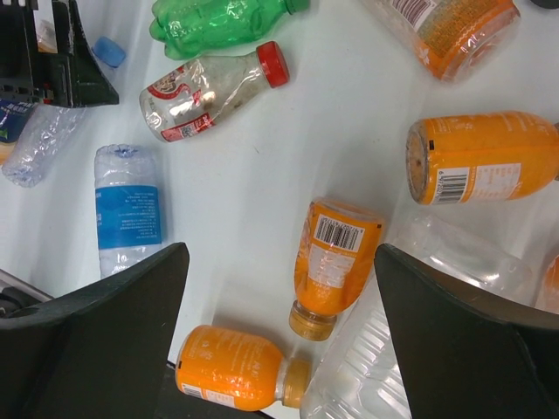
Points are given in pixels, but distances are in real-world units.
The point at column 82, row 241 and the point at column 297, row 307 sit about 32 cm from each other.
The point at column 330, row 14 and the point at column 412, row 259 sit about 29 cm from each other.
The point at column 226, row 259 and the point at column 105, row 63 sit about 28 cm from each other.
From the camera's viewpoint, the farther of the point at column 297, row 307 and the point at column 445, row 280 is the point at column 297, row 307.
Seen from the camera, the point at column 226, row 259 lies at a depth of 36 cm.
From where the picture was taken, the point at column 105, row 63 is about 41 cm away.
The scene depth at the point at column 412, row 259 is 12 cm.
